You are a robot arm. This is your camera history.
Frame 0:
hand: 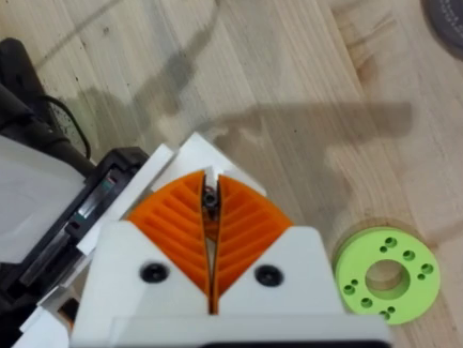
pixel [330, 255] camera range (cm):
36
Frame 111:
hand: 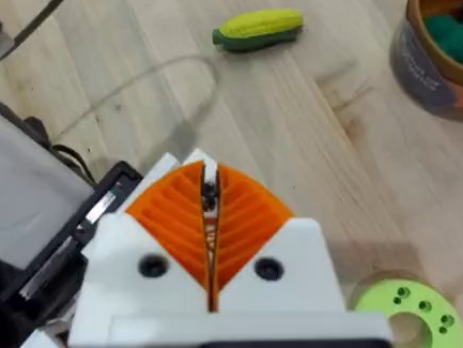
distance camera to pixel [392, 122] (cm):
36
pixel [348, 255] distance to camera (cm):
35
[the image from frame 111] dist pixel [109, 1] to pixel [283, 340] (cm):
43
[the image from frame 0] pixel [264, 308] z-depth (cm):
10
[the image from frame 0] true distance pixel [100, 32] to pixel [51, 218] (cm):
21
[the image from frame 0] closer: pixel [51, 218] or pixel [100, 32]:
pixel [51, 218]
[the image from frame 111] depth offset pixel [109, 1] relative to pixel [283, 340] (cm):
33
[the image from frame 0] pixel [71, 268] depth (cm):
22
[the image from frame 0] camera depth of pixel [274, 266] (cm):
12
